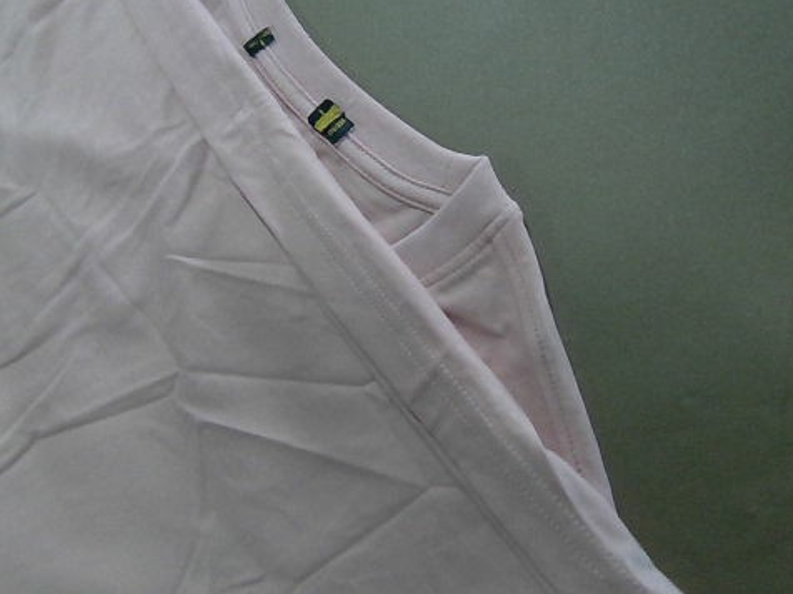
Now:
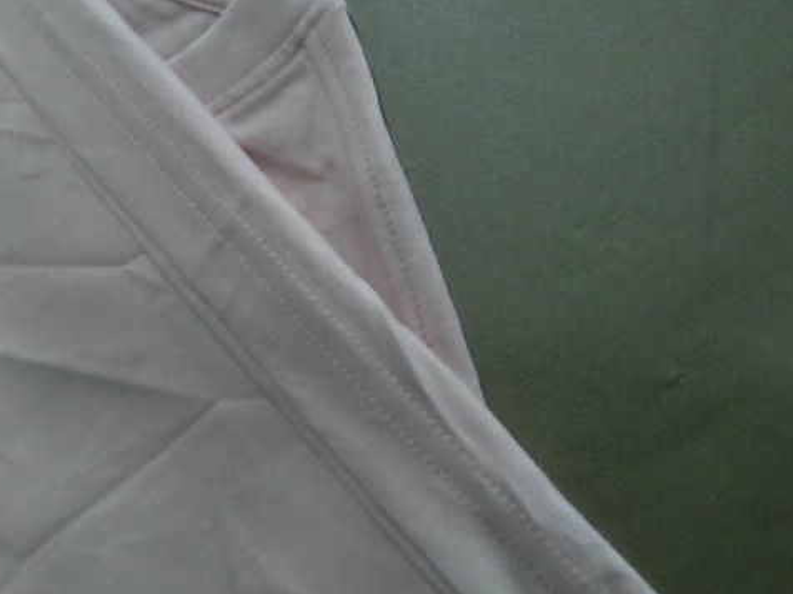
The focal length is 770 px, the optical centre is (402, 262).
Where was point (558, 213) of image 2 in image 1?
[673, 385]
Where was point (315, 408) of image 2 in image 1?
[496, 506]
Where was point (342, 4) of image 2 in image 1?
[520, 214]
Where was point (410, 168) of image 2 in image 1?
[567, 341]
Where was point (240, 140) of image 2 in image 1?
[444, 307]
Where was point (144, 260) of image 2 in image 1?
[375, 385]
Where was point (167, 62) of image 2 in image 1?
[393, 247]
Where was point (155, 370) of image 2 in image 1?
[386, 466]
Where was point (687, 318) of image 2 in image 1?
[763, 471]
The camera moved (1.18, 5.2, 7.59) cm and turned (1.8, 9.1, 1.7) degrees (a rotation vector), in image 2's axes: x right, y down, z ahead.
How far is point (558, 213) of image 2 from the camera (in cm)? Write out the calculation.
Match in image 1: (673, 385)
Lens distortion: small
Corrected for the turn = (673, 385) rotated by (-1.8, -9.1, -1.7) degrees = (547, 398)
Parallax in y = 398 - 213 = 185 px
Pixels from centre = 398 - 262 = 136 px
Depth = (focal length * move down - pixels from centre * move ahead) / parallax = (770 * 5.2 - 136 * 7.59) / 185 = (4004 - 1032.24) / 185 = 2971.76 / 185 = 16.1 cm
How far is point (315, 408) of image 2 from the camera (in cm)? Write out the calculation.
Match in image 1: (496, 506)
Lens distortion: small
Corrected for the turn = (496, 506) rotated by (-1.8, -9.1, -1.7) degrees = (381, 530)
Parallax in y = 530 - 408 = 122 px
Pixels from centre = 530 - 262 = 268 px
Depth = (focal length * move down - pixels from centre * move ahead) / parallax = (770 * 5.2 - 268 * 7.59) / 122 = (4004 - 2034.12) / 122 = 1969.88 / 122 = 16.1 cm
